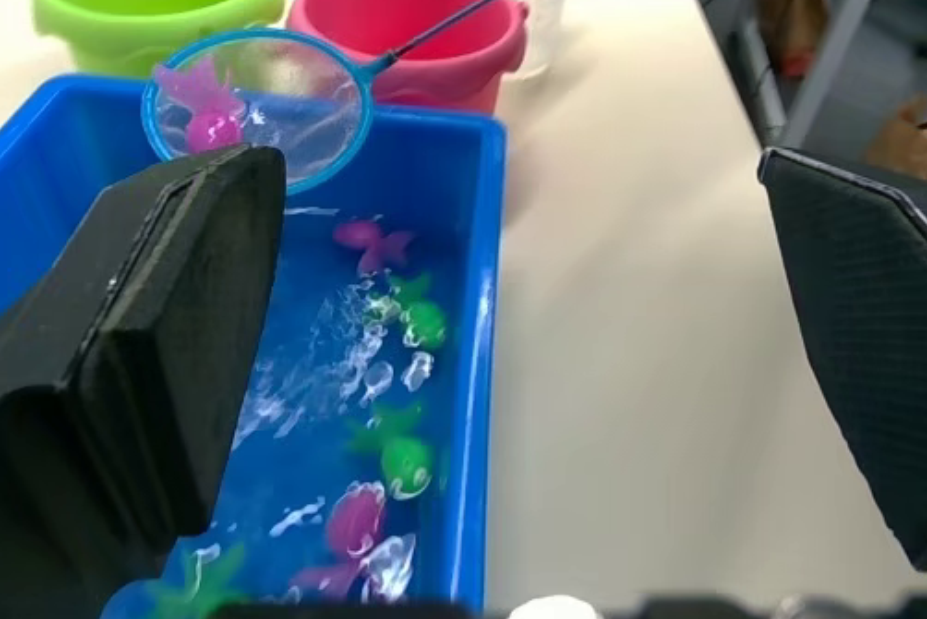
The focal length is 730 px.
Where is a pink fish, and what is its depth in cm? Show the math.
Position in the image: (379, 250)
Endpoints: (335, 239), (404, 259)
Apparent size = sqrt((404 - 335)**2 + (259 - 239)**2) = 72 px
Physical size ~ 3.1 cm
Depth = focal length * physical size / apparent size = 730 * 3.1 / 72 = 31.4 cm
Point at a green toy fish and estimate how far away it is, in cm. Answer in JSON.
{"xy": [409, 457], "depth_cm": 22.9}
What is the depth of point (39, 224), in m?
0.281
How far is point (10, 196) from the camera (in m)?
0.261
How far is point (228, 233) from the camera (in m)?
0.073
